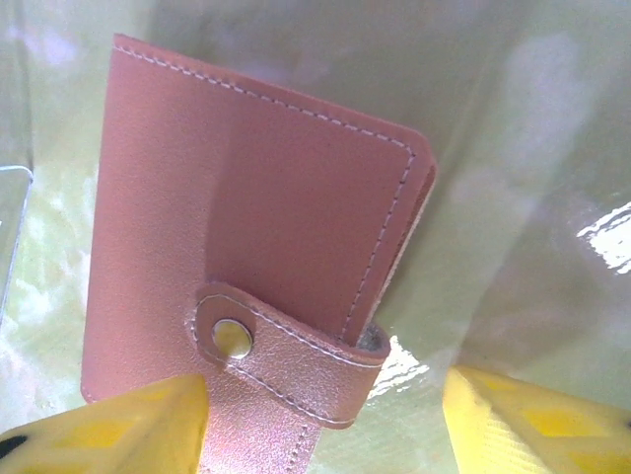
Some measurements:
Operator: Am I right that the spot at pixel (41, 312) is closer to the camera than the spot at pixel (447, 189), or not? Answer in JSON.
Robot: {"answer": false}
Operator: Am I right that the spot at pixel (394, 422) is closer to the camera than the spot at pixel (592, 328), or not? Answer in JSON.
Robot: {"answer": false}
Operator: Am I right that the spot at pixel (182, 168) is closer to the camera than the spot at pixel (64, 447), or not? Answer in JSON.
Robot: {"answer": false}
